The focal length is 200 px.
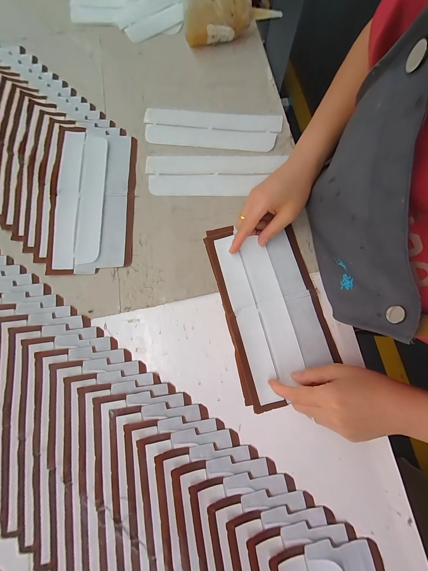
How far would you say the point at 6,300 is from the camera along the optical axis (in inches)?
11.29

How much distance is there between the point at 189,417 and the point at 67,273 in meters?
0.267

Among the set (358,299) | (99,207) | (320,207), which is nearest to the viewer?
(358,299)

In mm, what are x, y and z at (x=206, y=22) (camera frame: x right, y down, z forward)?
(-12, -434, 333)

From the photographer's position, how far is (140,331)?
0.285 meters

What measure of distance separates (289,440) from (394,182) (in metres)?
0.294

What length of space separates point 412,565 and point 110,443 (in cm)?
36.0

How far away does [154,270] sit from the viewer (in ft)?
0.982

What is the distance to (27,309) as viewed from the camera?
286mm

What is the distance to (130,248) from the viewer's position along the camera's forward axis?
308 millimetres

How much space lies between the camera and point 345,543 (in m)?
0.229

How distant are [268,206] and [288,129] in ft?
0.611

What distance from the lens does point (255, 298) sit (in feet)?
0.917

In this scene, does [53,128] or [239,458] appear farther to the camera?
[53,128]

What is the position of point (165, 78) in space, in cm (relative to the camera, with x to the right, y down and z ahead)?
(-8.6, -36.6, 35.6)

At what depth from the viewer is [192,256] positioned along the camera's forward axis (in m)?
0.300

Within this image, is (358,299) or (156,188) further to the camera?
(156,188)

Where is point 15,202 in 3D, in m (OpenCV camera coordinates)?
(-0.308, -0.128, 0.313)

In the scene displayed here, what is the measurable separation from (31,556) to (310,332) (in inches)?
16.83

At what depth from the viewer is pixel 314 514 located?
23.7cm

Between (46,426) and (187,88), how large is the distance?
22.04 inches

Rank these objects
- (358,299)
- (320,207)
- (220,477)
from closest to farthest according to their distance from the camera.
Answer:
(358,299)
(320,207)
(220,477)
